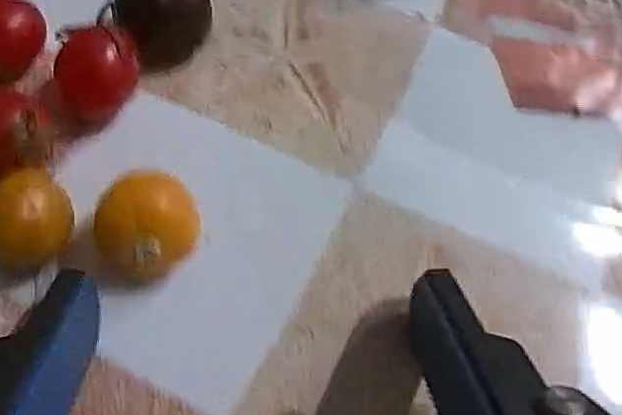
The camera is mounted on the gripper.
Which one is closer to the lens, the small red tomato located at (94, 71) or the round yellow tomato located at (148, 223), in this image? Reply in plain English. It's the round yellow tomato.
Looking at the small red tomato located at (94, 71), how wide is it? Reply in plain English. The small red tomato located at (94, 71): about 20 millimetres.
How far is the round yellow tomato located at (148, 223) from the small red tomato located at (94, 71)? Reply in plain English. approx 41 millimetres
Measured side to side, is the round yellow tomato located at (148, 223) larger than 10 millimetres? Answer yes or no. Yes.
